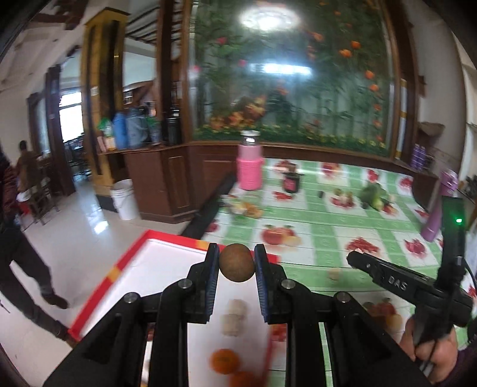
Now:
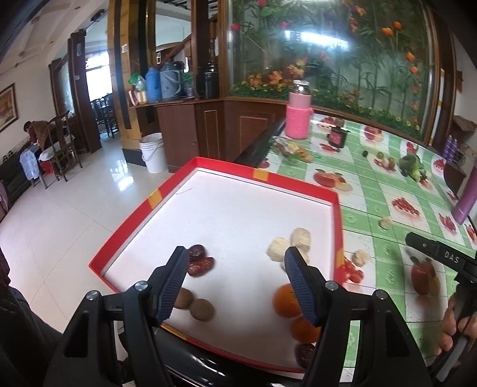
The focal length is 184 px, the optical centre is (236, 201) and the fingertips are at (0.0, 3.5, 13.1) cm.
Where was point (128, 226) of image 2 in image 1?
[94, 300]
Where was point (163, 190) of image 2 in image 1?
[121, 265]
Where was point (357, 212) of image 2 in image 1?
[304, 267]
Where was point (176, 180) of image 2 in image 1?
[132, 254]
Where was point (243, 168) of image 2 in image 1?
[188, 240]
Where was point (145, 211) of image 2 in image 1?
[106, 285]
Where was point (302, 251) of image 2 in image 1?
[234, 322]
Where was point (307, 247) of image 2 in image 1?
[241, 316]
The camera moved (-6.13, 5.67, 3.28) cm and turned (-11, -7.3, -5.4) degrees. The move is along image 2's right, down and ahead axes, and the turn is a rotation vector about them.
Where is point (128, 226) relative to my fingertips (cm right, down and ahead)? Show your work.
Same point in image 1: (94, 300)
Lens distortion: too large to triangulate
Estimated depth ≈ 20.7 cm
Right of the camera ≈ -14.0 cm
Down from the camera ≈ 3.3 cm
Offset = (right, down, depth) − fingertips = (-14.0, 3.3, 20.7) − (0.0, 3.5, 13.1) = (-14.0, -0.2, 7.6) cm
Would closing now pinch that exact spot? no
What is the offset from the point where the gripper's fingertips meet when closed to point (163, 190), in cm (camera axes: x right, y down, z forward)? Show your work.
Same point in image 1: (121, 265)
Lens distortion: too large to triangulate
Estimated depth ≈ 26.4 cm
Right of the camera ≈ -11.1 cm
Down from the camera ≈ -1.7 cm
Offset = (right, down, depth) − fingertips = (-11.1, -1.7, 26.4) − (0.0, 3.5, 13.1) = (-11.1, -5.2, 13.3) cm
Would closing now pinch that exact spot? no
